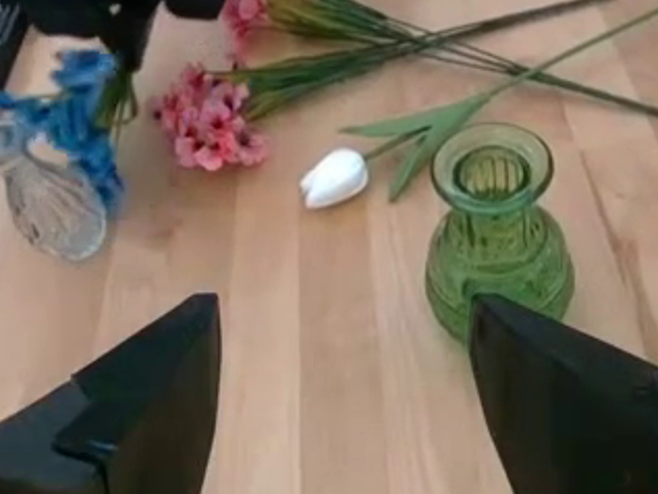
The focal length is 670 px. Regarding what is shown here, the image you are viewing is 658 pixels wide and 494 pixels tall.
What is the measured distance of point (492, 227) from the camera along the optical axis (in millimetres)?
297

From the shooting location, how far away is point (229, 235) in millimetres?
472

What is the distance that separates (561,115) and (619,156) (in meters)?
0.051

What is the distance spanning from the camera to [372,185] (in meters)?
0.468

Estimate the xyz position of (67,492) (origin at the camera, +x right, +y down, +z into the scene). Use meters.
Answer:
(-0.021, 0.019, 0.052)

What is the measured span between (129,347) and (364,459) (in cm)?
30.1

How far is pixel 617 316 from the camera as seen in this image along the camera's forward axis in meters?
0.379

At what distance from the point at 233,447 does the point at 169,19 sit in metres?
0.438

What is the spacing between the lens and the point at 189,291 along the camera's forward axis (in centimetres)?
45.2

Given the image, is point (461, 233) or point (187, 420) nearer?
point (187, 420)

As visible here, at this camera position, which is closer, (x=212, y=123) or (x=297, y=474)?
(x=297, y=474)

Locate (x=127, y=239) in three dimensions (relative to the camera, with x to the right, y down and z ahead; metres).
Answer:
(-0.150, -0.005, 0.492)

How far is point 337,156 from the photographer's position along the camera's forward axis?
1.496 feet

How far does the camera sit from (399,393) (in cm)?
38.1

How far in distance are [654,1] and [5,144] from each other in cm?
47.3

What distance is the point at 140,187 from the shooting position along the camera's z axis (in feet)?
1.702

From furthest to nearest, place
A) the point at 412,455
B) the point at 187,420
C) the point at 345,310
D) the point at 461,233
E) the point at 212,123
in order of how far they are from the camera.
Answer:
the point at 212,123, the point at 345,310, the point at 412,455, the point at 461,233, the point at 187,420

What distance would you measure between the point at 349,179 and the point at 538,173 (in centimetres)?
18.4

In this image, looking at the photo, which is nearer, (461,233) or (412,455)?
(461,233)

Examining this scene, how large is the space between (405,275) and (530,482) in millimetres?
331

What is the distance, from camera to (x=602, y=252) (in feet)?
1.317

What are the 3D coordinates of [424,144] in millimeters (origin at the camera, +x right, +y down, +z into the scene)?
(64, -70, 458)

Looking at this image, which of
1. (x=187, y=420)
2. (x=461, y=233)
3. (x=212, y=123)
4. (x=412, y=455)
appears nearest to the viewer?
(x=187, y=420)
